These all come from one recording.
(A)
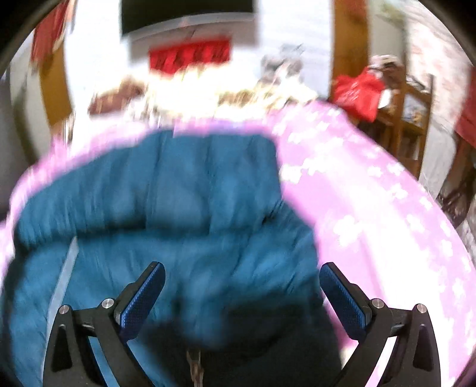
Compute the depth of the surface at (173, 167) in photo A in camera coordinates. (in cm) about 20.5 cm
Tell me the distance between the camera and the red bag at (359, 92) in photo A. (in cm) about 69.5 cm
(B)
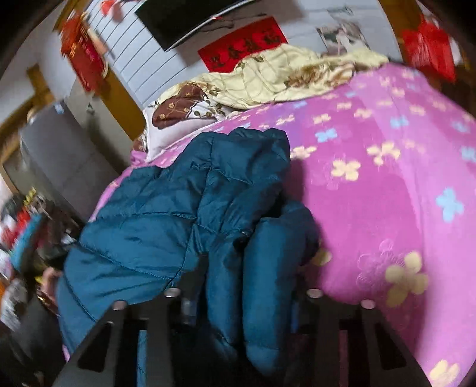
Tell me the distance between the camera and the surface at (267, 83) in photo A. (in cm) about 89.0 cm
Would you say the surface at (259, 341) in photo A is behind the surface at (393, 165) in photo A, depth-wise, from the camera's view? no
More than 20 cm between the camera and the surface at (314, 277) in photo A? no
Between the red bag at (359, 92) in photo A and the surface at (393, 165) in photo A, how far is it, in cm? about 69.6 cm
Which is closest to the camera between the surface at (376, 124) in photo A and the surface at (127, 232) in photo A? the surface at (127, 232) in photo A
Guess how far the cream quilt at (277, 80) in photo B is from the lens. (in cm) about 64.6 cm
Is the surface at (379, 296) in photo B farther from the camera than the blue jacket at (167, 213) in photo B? no
